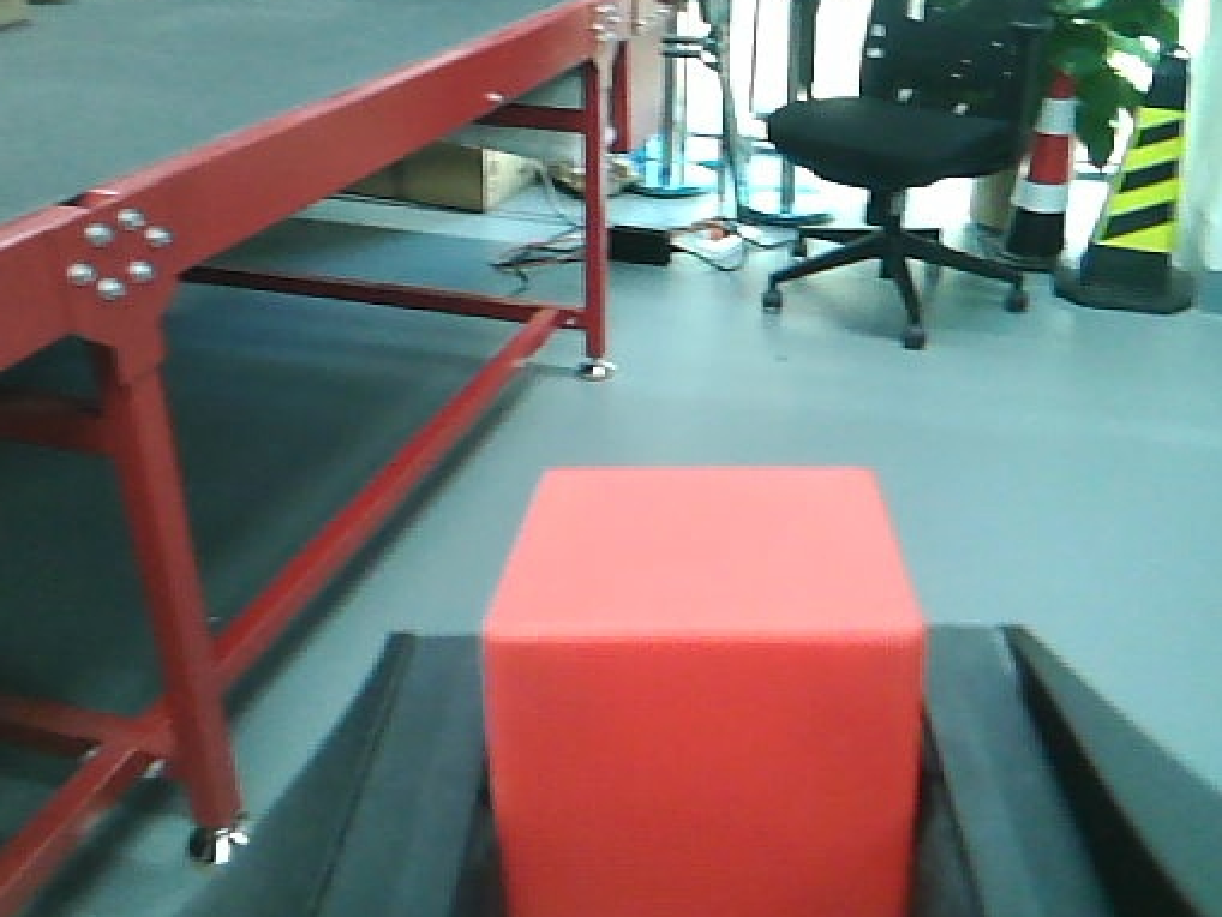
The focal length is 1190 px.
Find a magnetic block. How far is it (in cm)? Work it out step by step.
Pixel: (704, 634)
Opposite edges: (488, 726), (918, 726)
Span in the image = 918 - 488 = 430 px
Physical span ~ 3.2 cm
Distance = focal length * physical span / span in the image = 1190 * 3.2 / 430 = 8.9 cm
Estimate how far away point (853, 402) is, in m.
2.47
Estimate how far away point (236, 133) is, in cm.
125.3
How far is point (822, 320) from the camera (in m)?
2.87
